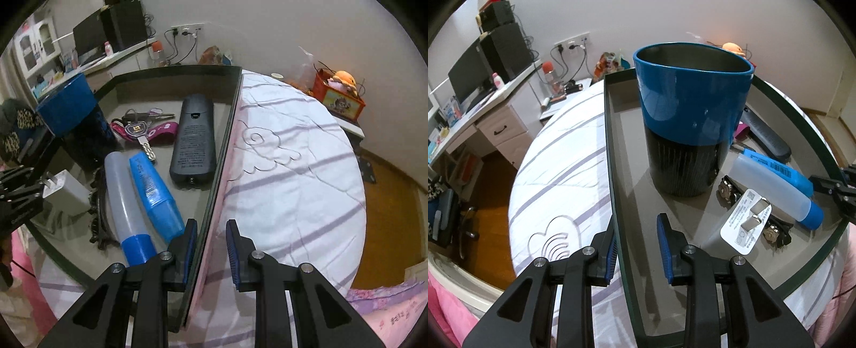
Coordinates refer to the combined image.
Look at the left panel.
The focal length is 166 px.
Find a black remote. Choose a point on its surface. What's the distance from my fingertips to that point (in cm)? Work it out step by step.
Where the fingertips would meet: pixel (212, 228), depth ≈ 12.9 cm
Black remote: pixel (194, 142), depth ≈ 15.3 cm
Ahead = object depth - fingertip depth = 15.3 - 12.9 = 2.4 cm
Right of the fingertips ≈ -1.7 cm
Down from the fingertips ≈ -7.5 cm
Distance = sqrt(ahead^2 + right^2 + down^2) = sqrt(2.4^2 + (-1.7)^2 + (-7.5)^2) = 8.1 cm
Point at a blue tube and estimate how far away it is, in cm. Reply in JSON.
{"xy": [155, 193], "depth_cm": 12.1}
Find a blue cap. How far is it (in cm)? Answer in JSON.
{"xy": [139, 250], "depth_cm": 9.5}
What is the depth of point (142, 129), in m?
0.180
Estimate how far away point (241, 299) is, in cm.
9.8
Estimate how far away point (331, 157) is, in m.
0.167
